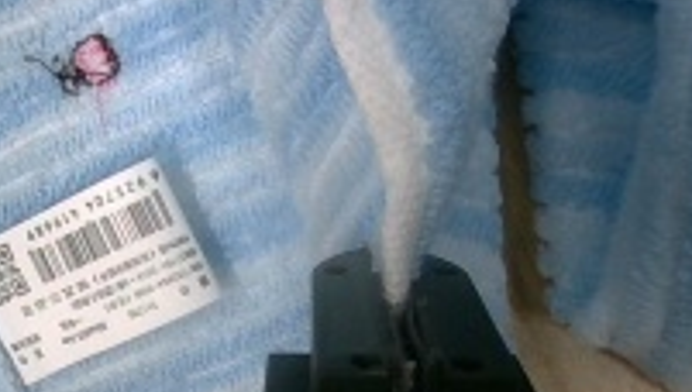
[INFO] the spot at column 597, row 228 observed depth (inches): 5.3
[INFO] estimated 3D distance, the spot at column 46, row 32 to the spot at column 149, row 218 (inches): 1.5
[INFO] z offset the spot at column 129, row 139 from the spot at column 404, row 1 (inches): 1.5
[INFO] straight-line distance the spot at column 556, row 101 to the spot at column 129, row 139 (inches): 3.0
